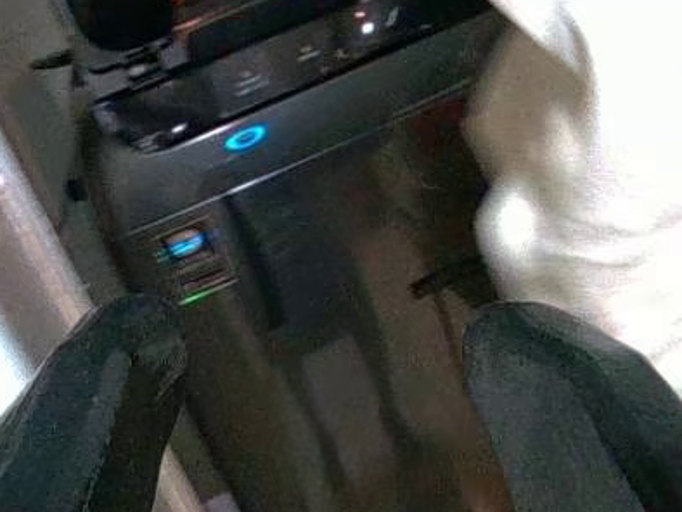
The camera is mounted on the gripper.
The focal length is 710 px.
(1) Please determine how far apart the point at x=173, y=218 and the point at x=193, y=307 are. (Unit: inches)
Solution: My estimate is 2.8 in.
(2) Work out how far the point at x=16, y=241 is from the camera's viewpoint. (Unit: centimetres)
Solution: Roughly 40.5 cm.
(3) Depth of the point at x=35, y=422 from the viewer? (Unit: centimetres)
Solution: Its depth is about 6.5 cm.
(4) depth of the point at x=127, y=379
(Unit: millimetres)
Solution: 72 mm.
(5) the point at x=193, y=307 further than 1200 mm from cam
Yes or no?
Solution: no
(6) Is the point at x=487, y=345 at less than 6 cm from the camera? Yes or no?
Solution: no
